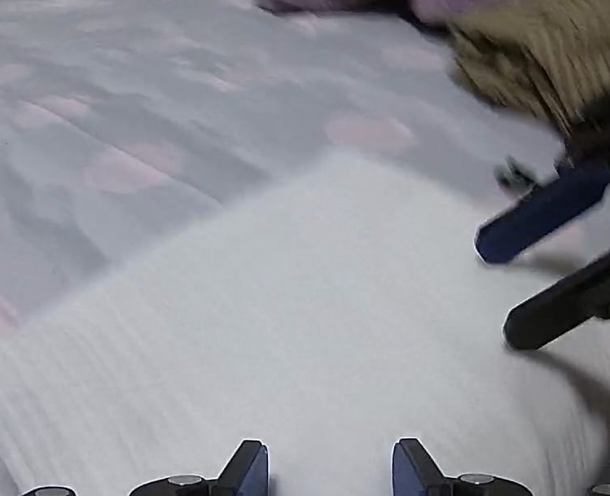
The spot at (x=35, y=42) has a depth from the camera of 64.9 cm.
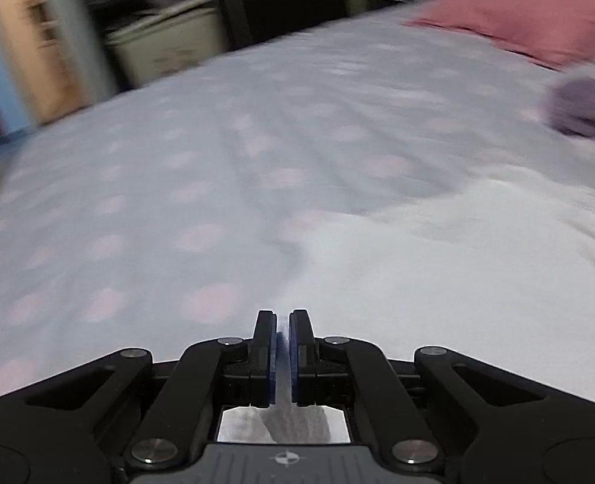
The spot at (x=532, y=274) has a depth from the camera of 46.5 cm.
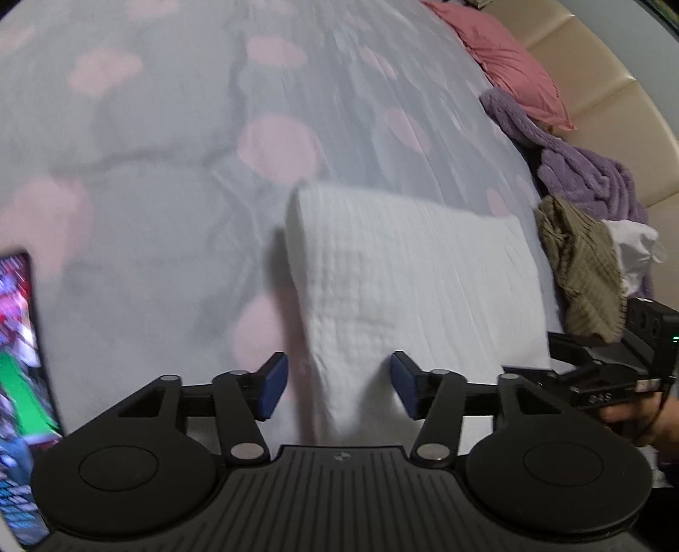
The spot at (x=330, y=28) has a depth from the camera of 34.6 cm.
